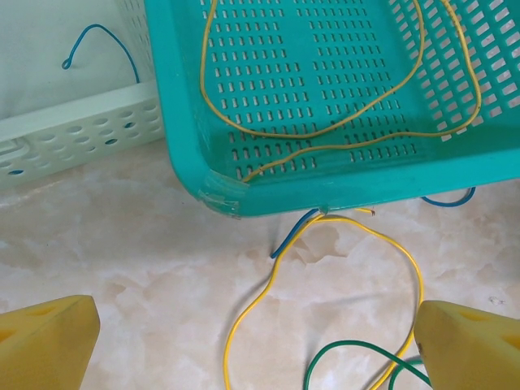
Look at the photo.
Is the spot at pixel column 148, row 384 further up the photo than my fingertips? No.
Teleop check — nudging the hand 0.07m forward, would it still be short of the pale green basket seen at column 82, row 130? Yes.
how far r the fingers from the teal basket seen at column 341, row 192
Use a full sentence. From the end effector fingertips to the teal basket seen at column 341, row 192 it is 0.074m.
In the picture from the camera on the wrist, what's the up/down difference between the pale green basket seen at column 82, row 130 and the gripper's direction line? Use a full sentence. The up/down offset of the pale green basket seen at column 82, row 130 from the tool axis, in the gripper's own frame, is 0.029m up.
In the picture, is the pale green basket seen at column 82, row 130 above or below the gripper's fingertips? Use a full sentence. The pale green basket seen at column 82, row 130 appears above the gripper's fingertips in the picture.
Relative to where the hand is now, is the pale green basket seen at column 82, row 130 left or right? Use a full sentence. Aligning the TCP with the pale green basket seen at column 82, row 130 requires a shift to the left.
